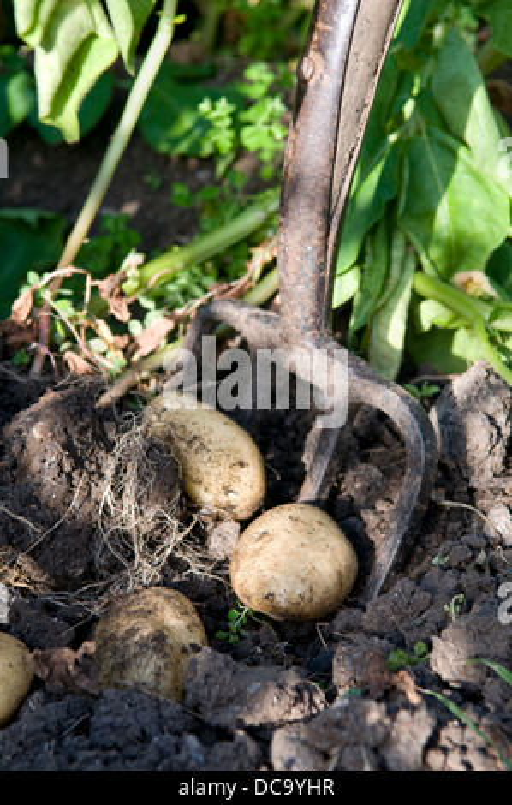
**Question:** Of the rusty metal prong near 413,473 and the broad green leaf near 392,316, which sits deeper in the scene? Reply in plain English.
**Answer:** The broad green leaf is farther.

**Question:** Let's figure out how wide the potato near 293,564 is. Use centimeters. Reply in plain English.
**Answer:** Roughly 6.8 cm.

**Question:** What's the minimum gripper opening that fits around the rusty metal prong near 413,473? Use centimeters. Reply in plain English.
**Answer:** Around 1.7 cm across.

